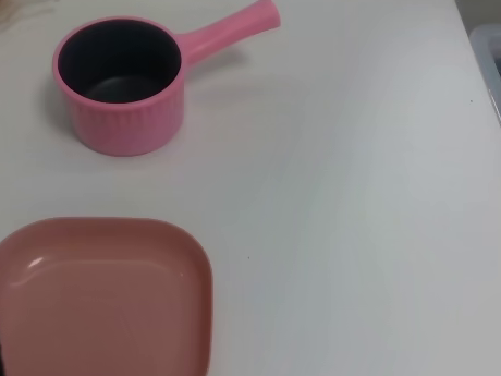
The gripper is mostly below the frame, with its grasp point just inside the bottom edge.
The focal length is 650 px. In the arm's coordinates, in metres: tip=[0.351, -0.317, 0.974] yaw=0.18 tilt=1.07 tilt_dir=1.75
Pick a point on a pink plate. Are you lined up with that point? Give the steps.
Pink plate: at (102, 315)
Where the gripper would land, going straight down: below the image
Offset right in the image ≈ -0.092 m
Offset up in the image ≈ 0.141 m
Image right, in the arm's axes = (cos(yaw), sin(yaw)) = (cos(0.18), sin(0.18)) = (0.984, 0.179)
Image up, in the arm's axes = (-sin(yaw), cos(yaw)) = (-0.179, 0.984)
Move = offset right × image right + offset up × image up = -0.092 × (0.984, 0.179) + 0.141 × (-0.179, 0.984) = (-0.116, 0.122) m
Goal = tip + move = (0.351, -0.317) + (-0.116, 0.122) = (0.235, -0.195) m
Distance to move = √((-0.116)² + 0.122²) = 0.168 m
Lined up (within 0.02 m)? 0.168 ≥ 0.02, so no
